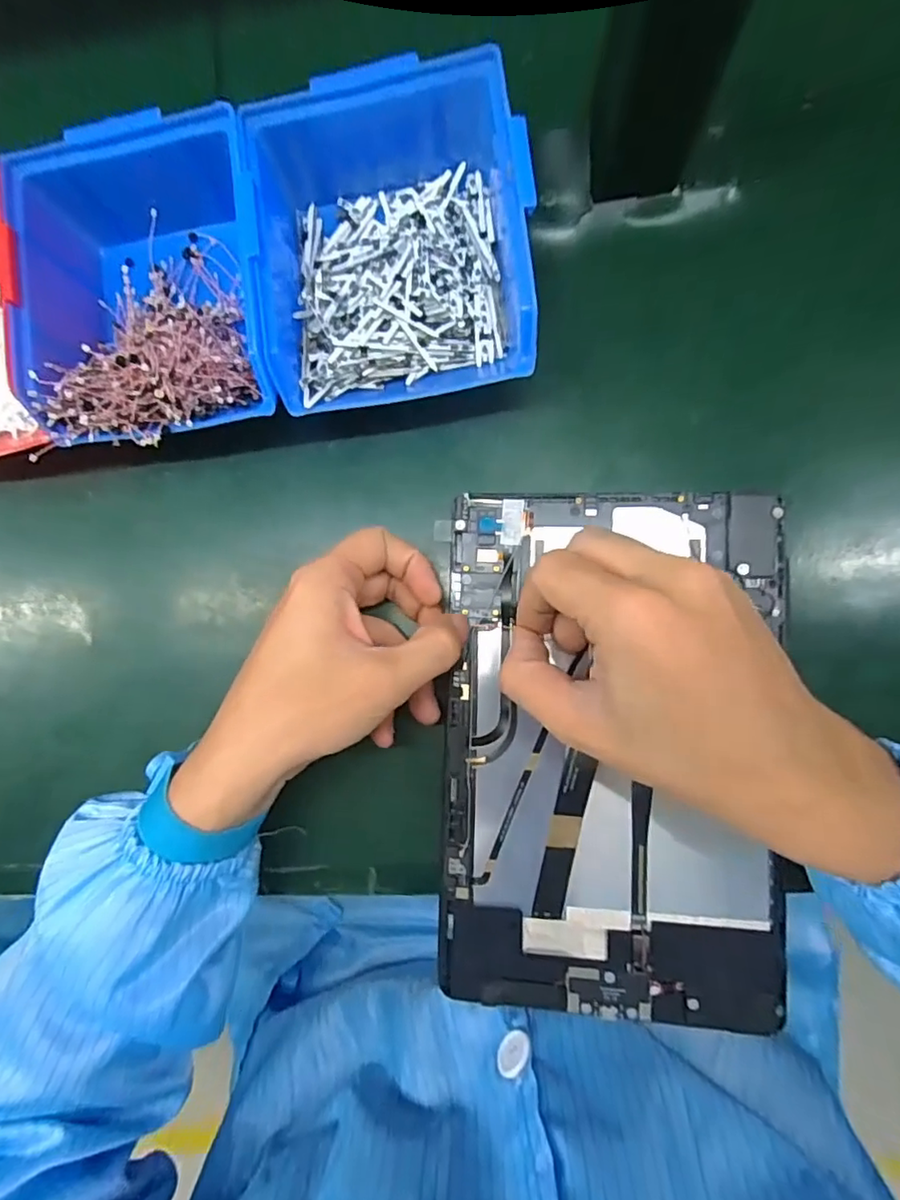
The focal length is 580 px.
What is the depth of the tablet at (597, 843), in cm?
27.0
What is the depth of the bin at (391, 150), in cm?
28.3
